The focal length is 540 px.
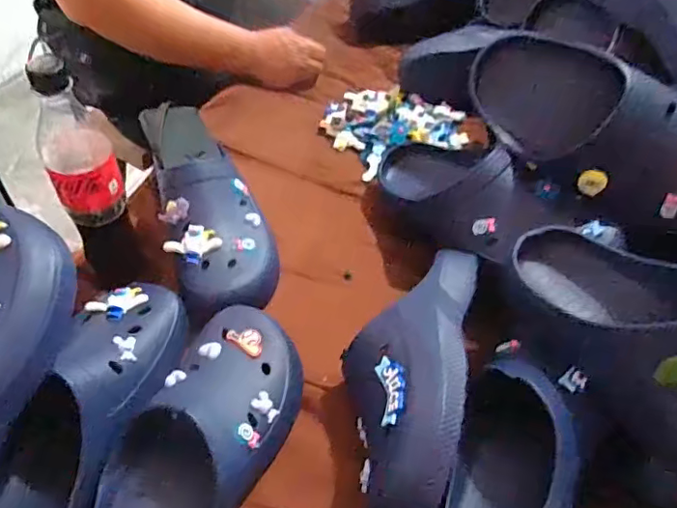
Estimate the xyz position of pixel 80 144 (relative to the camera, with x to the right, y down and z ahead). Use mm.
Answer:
(-249, -101, 530)

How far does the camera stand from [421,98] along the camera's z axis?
857 millimetres

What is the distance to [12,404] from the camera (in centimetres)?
36.1

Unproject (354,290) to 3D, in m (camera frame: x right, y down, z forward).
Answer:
(0.017, 0.046, 0.626)

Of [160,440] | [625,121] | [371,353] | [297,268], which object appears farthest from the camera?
[297,268]

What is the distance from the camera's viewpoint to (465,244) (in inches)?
23.13

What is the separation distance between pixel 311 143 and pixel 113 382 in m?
0.473

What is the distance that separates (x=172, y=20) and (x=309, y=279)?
1.361 feet

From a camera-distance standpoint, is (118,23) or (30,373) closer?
(30,373)

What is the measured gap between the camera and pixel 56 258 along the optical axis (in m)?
0.409

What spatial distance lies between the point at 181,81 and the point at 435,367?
0.641 metres

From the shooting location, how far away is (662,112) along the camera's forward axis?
1.711 feet

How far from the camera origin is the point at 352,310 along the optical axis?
23.88 inches

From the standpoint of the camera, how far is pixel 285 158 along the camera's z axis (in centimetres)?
80.5

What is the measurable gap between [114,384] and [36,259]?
124 mm

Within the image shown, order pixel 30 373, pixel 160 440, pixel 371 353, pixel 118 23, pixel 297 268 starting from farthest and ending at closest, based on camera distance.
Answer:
pixel 118 23 → pixel 297 268 → pixel 371 353 → pixel 160 440 → pixel 30 373

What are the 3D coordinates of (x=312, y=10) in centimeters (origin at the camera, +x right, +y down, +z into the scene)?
(-5.4, -43.8, 108.7)

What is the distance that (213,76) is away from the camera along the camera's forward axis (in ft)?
2.909

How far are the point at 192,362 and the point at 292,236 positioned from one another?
228 mm

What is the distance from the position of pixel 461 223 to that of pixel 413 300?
13.1 cm

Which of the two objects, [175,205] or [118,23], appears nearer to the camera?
[175,205]

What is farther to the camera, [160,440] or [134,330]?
[134,330]

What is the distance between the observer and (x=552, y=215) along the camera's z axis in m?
0.565
